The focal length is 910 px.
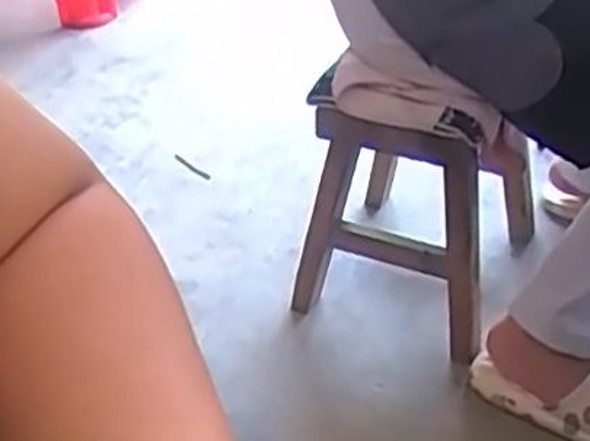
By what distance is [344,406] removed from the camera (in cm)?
112.3

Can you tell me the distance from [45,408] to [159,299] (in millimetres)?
68

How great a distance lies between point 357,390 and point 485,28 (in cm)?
46.7

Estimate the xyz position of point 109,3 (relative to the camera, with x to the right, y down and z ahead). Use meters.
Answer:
(-0.374, -0.439, 1.833)

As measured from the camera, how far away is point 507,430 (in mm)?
1069

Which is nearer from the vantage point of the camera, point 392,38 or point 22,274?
point 22,274

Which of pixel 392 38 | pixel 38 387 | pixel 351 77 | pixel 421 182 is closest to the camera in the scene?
pixel 38 387

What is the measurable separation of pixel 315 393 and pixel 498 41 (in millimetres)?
498

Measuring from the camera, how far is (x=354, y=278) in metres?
1.27

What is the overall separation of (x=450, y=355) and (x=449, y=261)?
13.4cm

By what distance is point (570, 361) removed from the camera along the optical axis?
104.1 centimetres

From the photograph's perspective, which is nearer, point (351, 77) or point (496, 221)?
point (351, 77)

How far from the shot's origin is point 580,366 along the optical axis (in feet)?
3.40

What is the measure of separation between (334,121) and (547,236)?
54.4 centimetres

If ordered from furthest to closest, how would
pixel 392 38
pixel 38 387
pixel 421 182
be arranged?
1. pixel 421 182
2. pixel 392 38
3. pixel 38 387

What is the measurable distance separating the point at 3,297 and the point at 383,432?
83.2 cm

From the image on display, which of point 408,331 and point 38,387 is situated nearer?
point 38,387

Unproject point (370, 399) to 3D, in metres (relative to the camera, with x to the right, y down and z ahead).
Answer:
(0.092, 0.216, 1.097)

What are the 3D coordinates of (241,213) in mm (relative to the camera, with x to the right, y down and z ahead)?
(-84, -11, 1414)

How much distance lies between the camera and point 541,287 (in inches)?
41.34

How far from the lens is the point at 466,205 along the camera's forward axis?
102.3 centimetres

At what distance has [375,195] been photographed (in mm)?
1346

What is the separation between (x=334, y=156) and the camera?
105.0 centimetres
